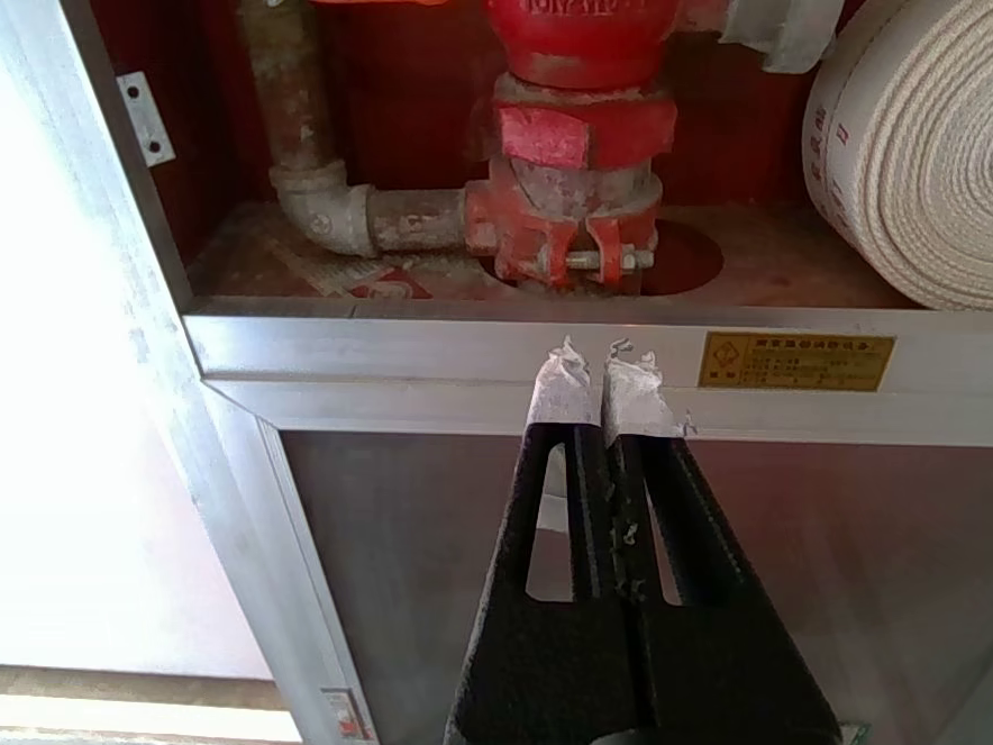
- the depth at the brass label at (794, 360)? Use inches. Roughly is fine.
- 14 in
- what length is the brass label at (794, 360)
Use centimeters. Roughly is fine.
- 9 cm
